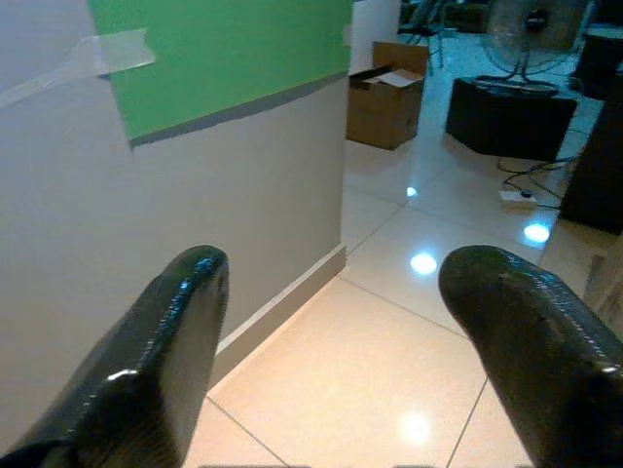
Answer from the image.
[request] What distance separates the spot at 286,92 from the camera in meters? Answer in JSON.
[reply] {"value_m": 0.795}
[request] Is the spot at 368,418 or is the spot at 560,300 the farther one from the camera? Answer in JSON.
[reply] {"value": "spot at 368,418"}
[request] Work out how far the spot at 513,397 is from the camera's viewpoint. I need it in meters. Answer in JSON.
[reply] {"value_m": 0.076}
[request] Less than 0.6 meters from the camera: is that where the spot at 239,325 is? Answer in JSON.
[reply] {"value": false}
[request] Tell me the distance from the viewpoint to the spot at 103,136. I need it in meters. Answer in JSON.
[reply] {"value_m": 0.533}
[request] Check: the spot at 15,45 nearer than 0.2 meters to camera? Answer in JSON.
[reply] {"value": false}
